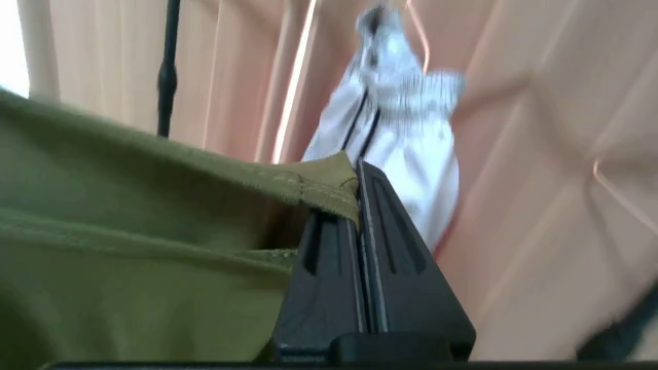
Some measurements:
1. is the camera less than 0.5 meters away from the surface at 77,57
Nope
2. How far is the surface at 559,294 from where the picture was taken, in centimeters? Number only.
44.9
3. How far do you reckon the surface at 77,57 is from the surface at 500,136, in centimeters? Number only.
102.4
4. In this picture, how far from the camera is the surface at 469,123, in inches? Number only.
18.0
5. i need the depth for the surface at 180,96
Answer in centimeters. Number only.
74.3
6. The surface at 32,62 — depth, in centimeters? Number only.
100.7
